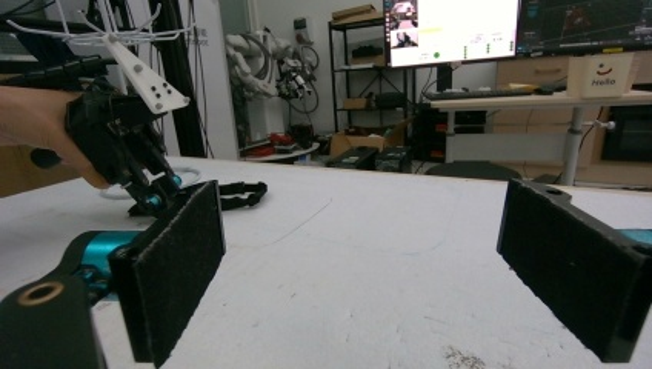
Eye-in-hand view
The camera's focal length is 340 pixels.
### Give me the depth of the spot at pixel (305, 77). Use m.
Roughly 3.205 meters.

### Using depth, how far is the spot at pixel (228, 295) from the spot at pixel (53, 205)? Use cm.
Straight line: 36.4 centimeters.

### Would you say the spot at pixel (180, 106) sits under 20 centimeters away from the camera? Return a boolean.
false

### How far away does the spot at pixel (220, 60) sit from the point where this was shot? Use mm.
The spot at pixel (220, 60) sits about 2222 millimeters away.

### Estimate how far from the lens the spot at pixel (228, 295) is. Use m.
0.225 meters or so.

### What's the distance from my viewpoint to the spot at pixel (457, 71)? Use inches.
I'd estimate 109.9 inches.

